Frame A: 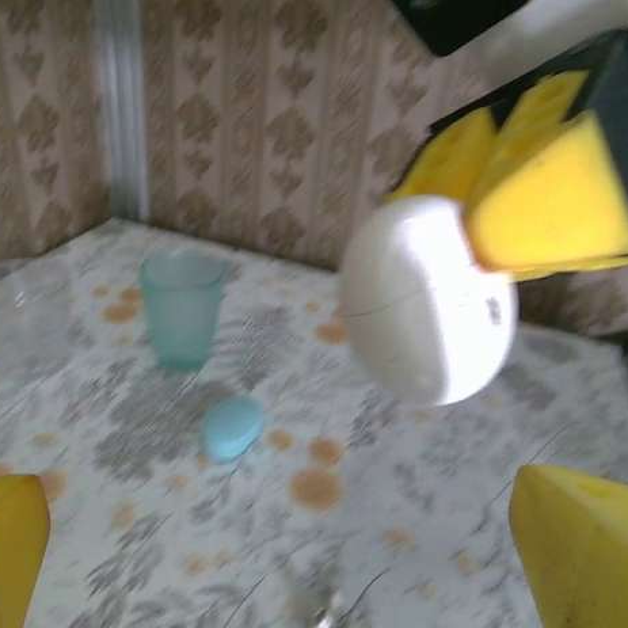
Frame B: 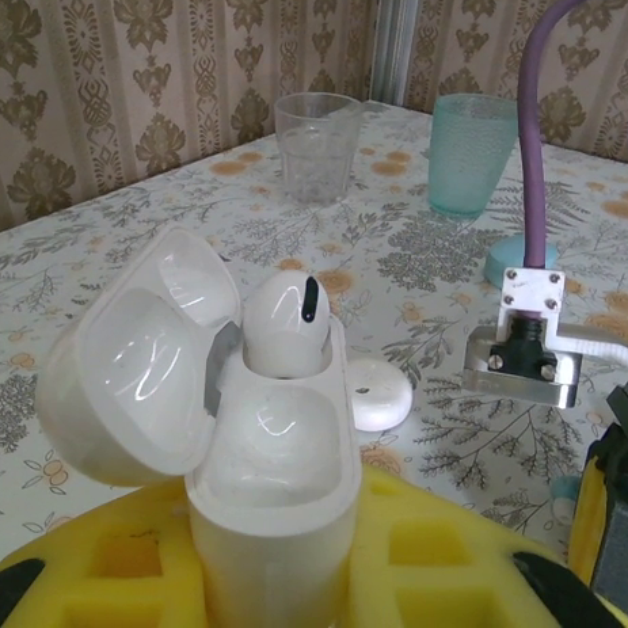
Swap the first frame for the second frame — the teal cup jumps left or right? right
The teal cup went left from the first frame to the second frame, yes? no
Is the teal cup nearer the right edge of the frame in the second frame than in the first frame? yes
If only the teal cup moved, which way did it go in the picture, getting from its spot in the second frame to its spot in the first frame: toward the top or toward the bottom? toward the bottom
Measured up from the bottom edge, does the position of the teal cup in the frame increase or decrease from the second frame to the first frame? decrease
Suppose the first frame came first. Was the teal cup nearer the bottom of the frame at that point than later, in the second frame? yes
